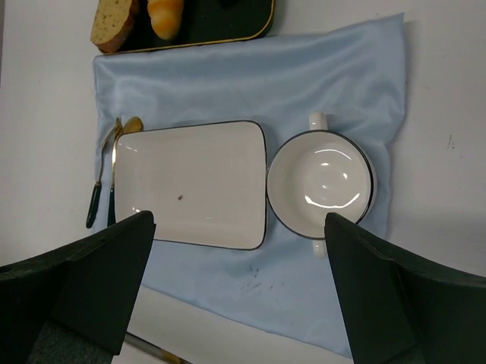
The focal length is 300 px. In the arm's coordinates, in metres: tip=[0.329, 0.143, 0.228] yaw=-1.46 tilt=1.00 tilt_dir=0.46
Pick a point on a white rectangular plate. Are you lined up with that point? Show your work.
White rectangular plate: at (190, 182)
Going straight down, the gripper lands at: (329, 203)
Offset right in the image ≈ -0.186 m
Offset up in the image ≈ 0.025 m
Image right, in the arm's axes = (cos(yaw), sin(yaw)) = (cos(-1.46), sin(-1.46)) = (0.111, -0.994)
Image up, in the arm's axes = (-sin(yaw), cos(yaw)) = (0.994, 0.111)
Move = offset right * image right + offset up * image up = -0.186 * (0.111, -0.994) + 0.025 * (0.994, 0.111) = (0.004, 0.188) m
New position = tip + move = (0.329, 0.143) + (0.004, 0.188) = (0.333, 0.331) m
Distance to move = sqrt(0.004^2 + 0.188^2) = 0.188 m
Lined up (within 0.02 m)? 0.188 >= 0.02, so no
